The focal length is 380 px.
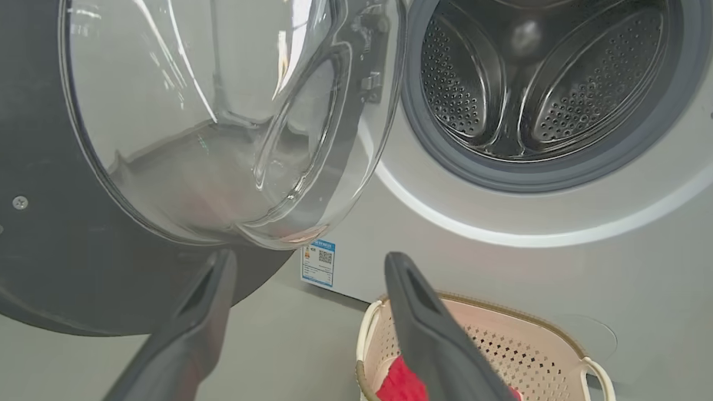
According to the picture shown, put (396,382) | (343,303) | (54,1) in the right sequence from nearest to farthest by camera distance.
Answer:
(54,1) → (396,382) → (343,303)

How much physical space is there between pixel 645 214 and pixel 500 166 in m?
0.173

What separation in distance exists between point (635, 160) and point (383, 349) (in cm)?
38.5

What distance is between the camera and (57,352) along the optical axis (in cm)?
51.1

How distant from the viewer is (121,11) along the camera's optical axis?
177 mm

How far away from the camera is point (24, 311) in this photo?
0.661 ft

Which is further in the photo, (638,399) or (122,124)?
(638,399)

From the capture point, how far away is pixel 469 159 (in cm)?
53.3

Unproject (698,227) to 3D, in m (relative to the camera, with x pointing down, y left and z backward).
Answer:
(0.030, -0.392, -0.461)

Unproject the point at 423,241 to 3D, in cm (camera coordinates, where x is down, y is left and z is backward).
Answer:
(6.4, -10.2, -59.3)

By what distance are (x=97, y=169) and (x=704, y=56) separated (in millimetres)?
550

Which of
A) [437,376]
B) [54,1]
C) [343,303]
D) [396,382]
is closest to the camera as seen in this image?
[437,376]

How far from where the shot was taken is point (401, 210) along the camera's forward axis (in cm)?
57.9

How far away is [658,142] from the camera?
45.2 cm

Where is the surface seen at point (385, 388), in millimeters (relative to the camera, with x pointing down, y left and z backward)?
(222, -34, -451)

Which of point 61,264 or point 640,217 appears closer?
point 61,264

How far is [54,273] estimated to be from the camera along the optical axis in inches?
8.04

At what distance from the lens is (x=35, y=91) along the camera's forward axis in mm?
164

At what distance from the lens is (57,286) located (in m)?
0.209

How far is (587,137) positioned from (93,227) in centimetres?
53.6

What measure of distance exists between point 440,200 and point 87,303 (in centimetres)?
45.6

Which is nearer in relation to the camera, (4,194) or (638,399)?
(4,194)
